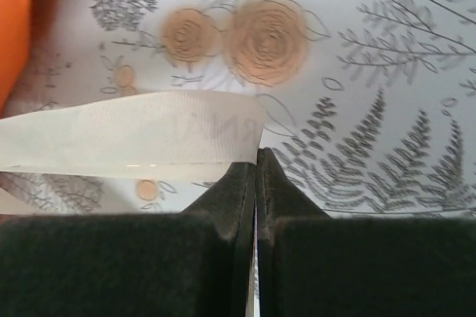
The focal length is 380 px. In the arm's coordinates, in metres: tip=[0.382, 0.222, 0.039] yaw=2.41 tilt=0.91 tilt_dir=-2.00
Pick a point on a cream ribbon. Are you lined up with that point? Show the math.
Cream ribbon: at (181, 134)
Where the gripper would land if lowered vertically: (279, 148)
Offset right in the picture ~ -0.016 m
Offset up in the picture ~ 0.010 m
Picture right, in the arm's axes = (cos(yaw), sin(yaw)) = (cos(2.41), sin(2.41)) = (-0.744, 0.668)
Picture up, in the arm's axes = (-sin(yaw), cos(yaw)) = (-0.668, -0.744)
Move = offset right * picture right + offset up * picture up = -0.016 * (-0.744, 0.668) + 0.010 * (-0.668, -0.744) = (0.005, -0.018) m
Goal = tip + move = (0.382, 0.222) + (0.005, -0.018) = (0.387, 0.204) m
Distance to move = sqrt(0.005**2 + (-0.018)**2) = 0.019 m
Lined up (within 0.02 m)? 0.019 < 0.02, so yes
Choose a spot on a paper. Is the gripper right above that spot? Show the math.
Paper: at (426, 103)
Where the gripper would land if lowered vertically: (279, 148)
Offset right in the picture ~ 0.062 m
Offset up in the picture ~ 0.021 m
Picture right, in the arm's axes = (cos(yaw), sin(yaw)) = (cos(2.41), sin(2.41)) = (-0.744, 0.668)
Picture up, in the arm's axes = (-sin(yaw), cos(yaw)) = (-0.668, -0.744)
Move = offset right * picture right + offset up * picture up = 0.062 * (-0.744, 0.668) + 0.021 * (-0.668, -0.744) = (-0.060, 0.026) m
Goal = tip + move = (0.382, 0.222) + (-0.060, 0.026) = (0.322, 0.248) m
Distance to move = sqrt((-0.060)**2 + 0.026**2) = 0.065 m
Lined up (within 0.02 m)? 0.065 >= 0.02, so no
